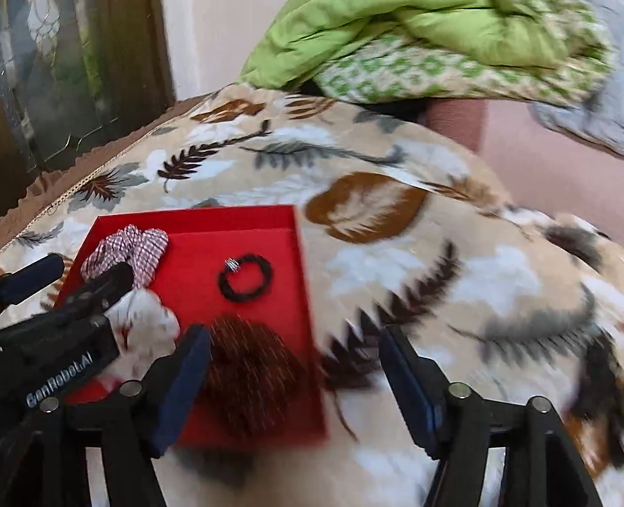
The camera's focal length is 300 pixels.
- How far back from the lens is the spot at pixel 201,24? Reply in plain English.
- The depth of the spot at pixel 201,24 is 0.752 m.
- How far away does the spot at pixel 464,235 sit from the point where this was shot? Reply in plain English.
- Looking through the camera, the spot at pixel 464,235 is about 0.320 m away.
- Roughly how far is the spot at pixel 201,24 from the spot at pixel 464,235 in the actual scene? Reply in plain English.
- A straight line from the spot at pixel 201,24 to the spot at pixel 464,235 would be 1.017 m long.
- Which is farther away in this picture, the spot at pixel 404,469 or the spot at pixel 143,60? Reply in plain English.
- Comparing the spot at pixel 143,60 and the spot at pixel 404,469, the more distant object is the spot at pixel 143,60.
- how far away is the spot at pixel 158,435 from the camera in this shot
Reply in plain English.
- From the viewpoint of this photo, the spot at pixel 158,435 is 0.061 m away.
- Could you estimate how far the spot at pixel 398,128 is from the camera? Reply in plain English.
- The depth at the spot at pixel 398,128 is 0.428 m.
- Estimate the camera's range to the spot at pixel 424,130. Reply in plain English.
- Measured from the camera, the spot at pixel 424,130 is 0.415 m away.
